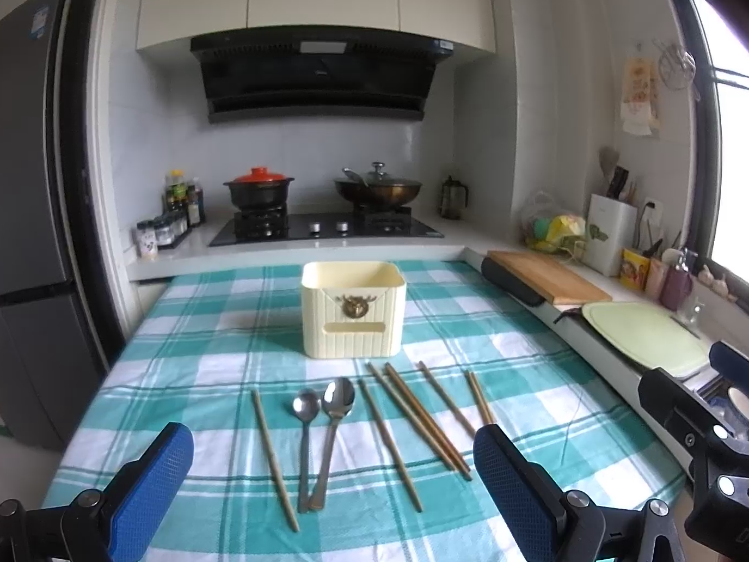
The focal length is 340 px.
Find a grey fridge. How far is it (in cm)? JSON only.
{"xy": [45, 325], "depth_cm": 82.8}
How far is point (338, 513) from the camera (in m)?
0.307
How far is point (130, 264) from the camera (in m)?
0.860
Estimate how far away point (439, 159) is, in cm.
134.3
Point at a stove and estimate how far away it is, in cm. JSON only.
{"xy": [272, 224], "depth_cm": 110.5}
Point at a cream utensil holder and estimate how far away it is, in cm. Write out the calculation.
Location: (350, 303)
Edge pixels: (301, 309), (404, 309)
Size in the image = 404 − 301 = 103 px
Actual size ≈ 15.8 cm
Distance from the camera = focal length × actual size ÷ size in the image = 340 × 15.8 ÷ 103 = 52.2 cm
